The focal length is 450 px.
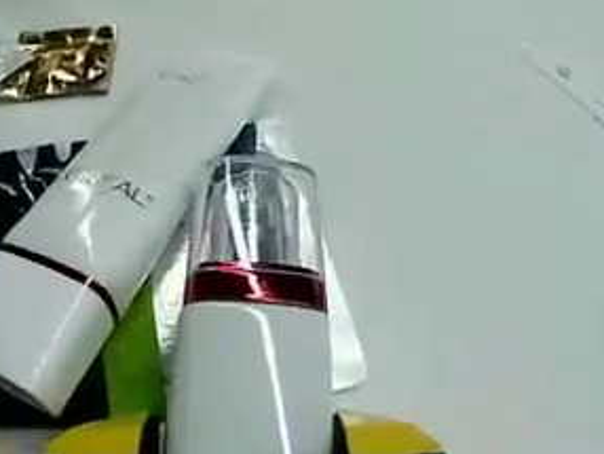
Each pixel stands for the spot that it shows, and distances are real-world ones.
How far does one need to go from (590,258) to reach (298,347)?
0.173 metres

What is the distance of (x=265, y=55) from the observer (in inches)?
9.33

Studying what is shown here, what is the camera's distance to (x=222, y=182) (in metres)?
0.133

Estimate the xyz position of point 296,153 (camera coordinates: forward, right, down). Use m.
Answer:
(0.195, -0.002, -0.033)

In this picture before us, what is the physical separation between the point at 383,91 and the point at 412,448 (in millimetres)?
193

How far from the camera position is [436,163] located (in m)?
0.209

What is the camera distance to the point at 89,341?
0.105m

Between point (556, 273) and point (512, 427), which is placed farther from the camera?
point (556, 273)

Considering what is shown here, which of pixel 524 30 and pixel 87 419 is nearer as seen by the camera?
pixel 87 419

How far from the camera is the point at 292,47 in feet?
0.808

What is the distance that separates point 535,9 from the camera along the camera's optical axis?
1.274 feet

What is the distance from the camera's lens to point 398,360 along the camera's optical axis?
0.148 metres

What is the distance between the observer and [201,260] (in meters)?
0.118

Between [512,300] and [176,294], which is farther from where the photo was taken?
[512,300]

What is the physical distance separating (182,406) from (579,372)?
0.528 ft

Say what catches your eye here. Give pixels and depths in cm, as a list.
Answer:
- white tube (93,241): 11.5 cm

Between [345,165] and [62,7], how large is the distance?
0.224 meters

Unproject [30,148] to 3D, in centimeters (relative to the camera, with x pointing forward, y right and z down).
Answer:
(16.9, -11.9, -3.5)
